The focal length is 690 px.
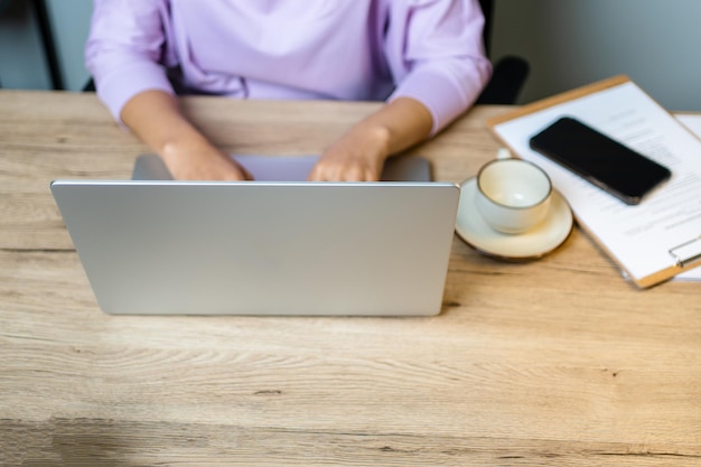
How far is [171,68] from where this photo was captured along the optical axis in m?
1.18

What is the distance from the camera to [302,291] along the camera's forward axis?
71cm

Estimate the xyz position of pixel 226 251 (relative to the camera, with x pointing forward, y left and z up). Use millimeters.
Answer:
(665, 120, -17)

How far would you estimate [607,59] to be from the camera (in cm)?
191

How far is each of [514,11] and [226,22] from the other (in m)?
1.08

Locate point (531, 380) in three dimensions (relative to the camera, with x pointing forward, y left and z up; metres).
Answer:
(0.69, -0.18, -0.15)

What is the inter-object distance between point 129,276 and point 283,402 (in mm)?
203

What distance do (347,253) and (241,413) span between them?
7.3 inches

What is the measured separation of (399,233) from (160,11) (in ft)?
2.14

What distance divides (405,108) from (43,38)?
1.28m

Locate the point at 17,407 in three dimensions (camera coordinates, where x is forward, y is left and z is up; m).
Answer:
(0.66, 0.32, -0.17)

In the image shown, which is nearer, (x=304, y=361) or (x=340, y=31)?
(x=304, y=361)

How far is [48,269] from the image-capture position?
78 centimetres

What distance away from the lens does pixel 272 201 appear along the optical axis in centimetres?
62

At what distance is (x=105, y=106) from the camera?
1.01 meters

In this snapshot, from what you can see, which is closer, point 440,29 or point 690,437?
point 690,437

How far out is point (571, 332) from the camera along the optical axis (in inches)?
28.8

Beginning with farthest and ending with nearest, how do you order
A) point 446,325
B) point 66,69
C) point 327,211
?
point 66,69, point 446,325, point 327,211

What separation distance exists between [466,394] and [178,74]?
792 mm

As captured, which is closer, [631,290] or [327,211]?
[327,211]

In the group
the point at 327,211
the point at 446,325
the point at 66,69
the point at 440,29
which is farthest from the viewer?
the point at 66,69

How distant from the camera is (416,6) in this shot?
1.03 metres

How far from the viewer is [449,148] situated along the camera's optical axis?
958 mm
